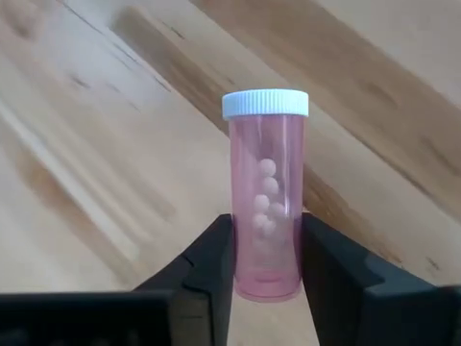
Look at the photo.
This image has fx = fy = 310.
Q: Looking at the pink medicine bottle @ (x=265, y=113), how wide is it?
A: approximately 2.1 centimetres
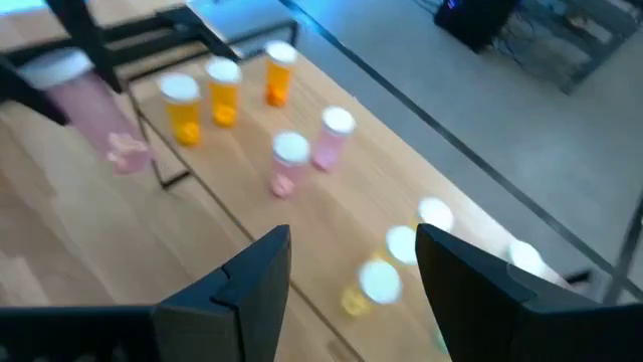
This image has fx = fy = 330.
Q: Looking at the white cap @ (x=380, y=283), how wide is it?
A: approximately 2.8 centimetres
